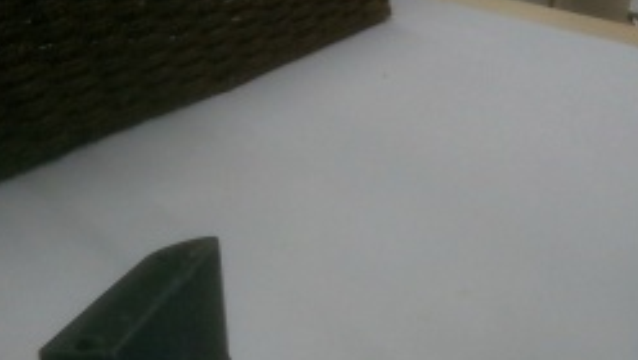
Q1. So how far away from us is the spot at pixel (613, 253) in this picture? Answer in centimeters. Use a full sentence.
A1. The camera is separated from the spot at pixel (613, 253) by 25.0 cm.

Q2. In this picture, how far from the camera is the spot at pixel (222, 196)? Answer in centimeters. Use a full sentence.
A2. Seen from the camera, the spot at pixel (222, 196) lies at a depth of 32.6 cm.

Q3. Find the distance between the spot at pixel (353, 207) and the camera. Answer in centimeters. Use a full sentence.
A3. Along the camera's viewing axis, the spot at pixel (353, 207) is 30.4 cm out.

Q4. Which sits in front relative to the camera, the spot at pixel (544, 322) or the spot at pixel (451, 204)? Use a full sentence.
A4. Of the spot at pixel (544, 322) and the spot at pixel (451, 204), the one in front from the camera's view is the spot at pixel (544, 322).

